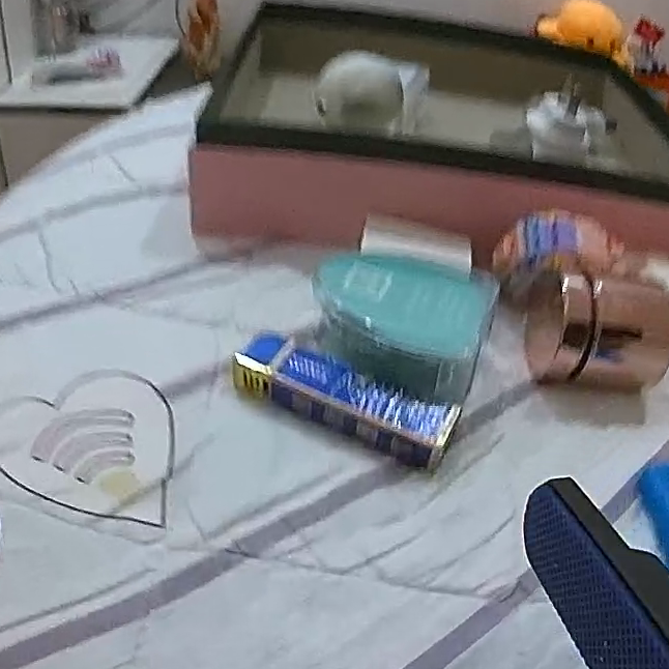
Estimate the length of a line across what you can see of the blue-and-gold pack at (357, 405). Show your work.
Actual span: about 8.0 cm
Endpoints: (234, 354), (449, 443)
Apparent span = sqrt((449 - 234)^2 + (443 - 354)^2) = 233 px
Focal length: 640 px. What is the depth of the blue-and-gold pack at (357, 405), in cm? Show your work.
Depth = focal length * actual span / apparent span = 640 * 8.0 / 233 = 22.0 cm
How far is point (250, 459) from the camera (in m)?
0.203
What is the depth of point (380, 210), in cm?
28.2
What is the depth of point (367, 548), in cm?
17.8
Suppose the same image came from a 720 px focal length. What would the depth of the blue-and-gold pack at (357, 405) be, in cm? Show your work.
Depth = focal length * actual span / apparent span = 720 * 8.0 / 233 = 24.7 cm
